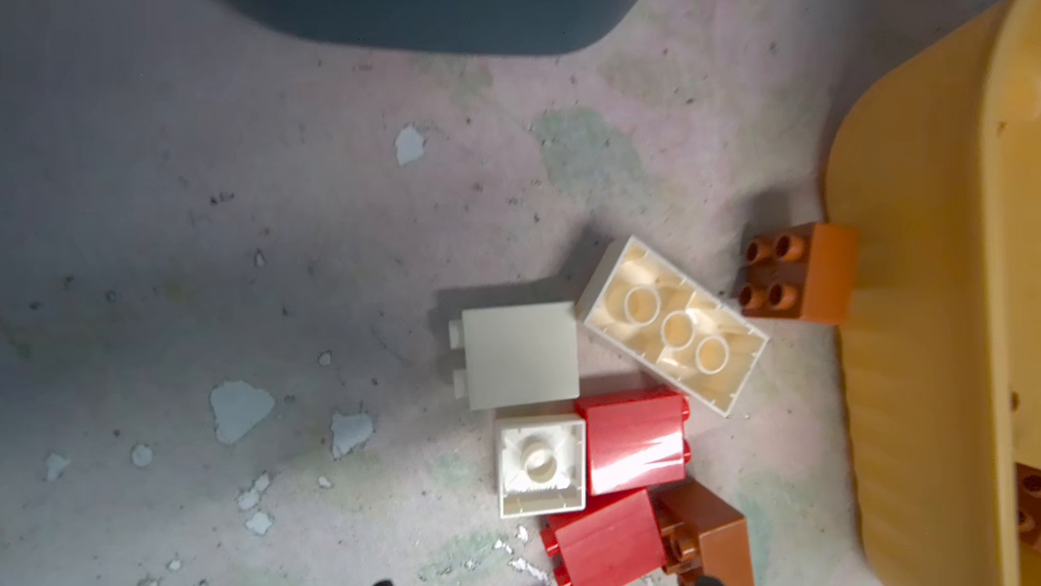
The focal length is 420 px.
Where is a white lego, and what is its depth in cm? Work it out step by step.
Pixel: (657, 316)
Edge pixels: (645, 364), (699, 286)
Span in pixels = √((699 - 645)² + (364 - 286)²) = 95 px
Physical span ≈ 3.2 cm
Distance = focal length × physical span / span in pixels = 420 × 3.2 / 95 = 14.1 cm
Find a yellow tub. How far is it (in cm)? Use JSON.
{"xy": [1040, 322], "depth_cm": 20.8}
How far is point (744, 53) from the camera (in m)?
0.166
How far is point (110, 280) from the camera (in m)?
0.130
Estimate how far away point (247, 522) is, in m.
0.146
